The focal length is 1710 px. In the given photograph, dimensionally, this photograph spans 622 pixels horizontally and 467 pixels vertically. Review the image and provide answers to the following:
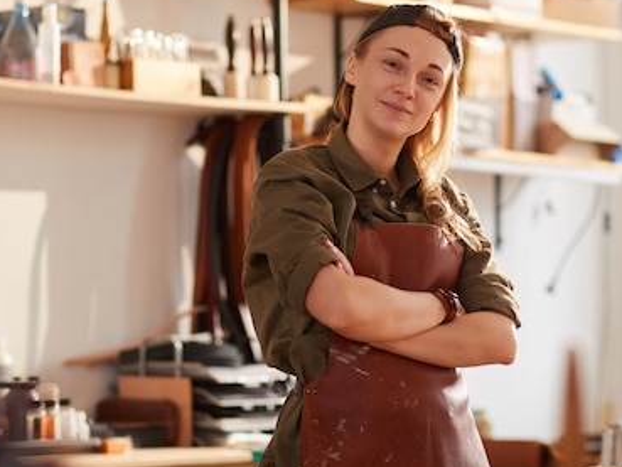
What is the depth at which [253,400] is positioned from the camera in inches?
169

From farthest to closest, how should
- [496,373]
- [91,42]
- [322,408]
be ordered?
[496,373]
[91,42]
[322,408]

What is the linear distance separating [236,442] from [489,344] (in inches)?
60.6

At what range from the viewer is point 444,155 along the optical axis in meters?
2.99

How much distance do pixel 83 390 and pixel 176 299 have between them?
389mm

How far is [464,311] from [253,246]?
0.40 meters

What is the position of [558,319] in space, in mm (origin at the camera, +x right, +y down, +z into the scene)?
(855, 297, 5922)

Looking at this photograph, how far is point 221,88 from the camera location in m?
4.63

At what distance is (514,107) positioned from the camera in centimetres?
541

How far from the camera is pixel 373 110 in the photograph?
2896mm

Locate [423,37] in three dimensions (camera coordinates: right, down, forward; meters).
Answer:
(0.19, -0.33, 2.91)

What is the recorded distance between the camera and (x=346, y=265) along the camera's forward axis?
274 cm

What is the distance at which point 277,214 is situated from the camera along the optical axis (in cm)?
277

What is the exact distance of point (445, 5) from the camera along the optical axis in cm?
512

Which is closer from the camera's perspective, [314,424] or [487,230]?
[314,424]

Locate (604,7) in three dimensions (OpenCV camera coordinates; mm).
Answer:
(966, -744, 5678)

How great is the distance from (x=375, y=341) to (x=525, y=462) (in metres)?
2.01

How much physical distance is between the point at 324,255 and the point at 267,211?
0.50 feet

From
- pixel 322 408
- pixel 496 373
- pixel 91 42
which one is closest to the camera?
pixel 322 408

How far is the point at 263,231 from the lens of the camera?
9.12ft

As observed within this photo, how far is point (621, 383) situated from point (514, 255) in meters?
0.80

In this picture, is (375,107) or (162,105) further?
(162,105)

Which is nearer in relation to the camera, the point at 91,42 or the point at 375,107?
the point at 375,107
